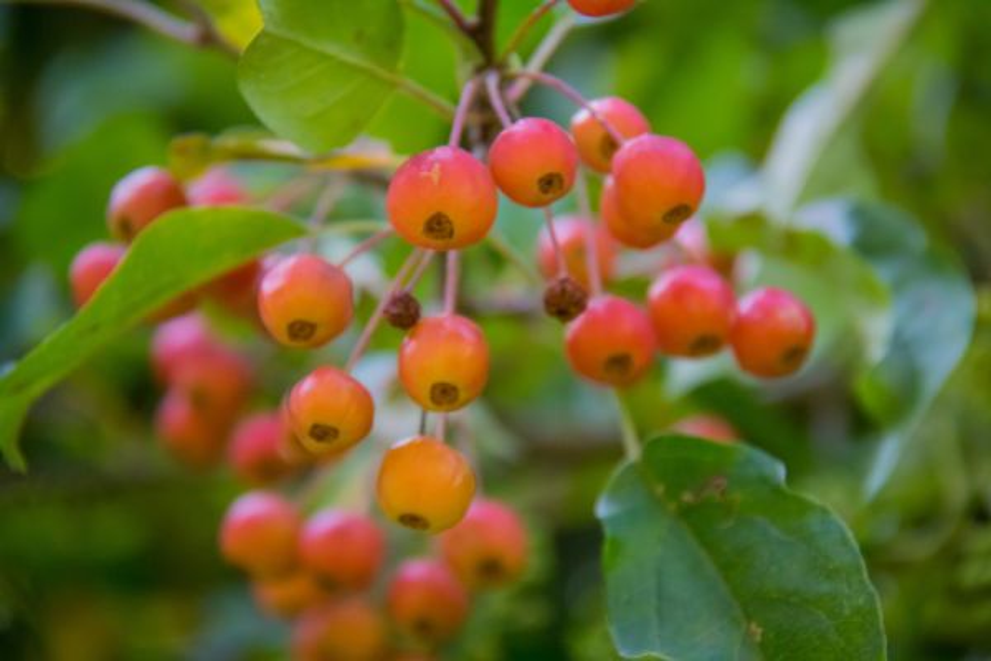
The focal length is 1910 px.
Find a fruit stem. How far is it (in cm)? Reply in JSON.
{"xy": [588, 235], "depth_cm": 20.2}
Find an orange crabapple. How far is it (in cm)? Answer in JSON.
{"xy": [441, 199], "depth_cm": 17.8}
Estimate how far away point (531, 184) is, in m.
0.182
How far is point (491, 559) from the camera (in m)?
0.224
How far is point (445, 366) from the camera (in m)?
0.183
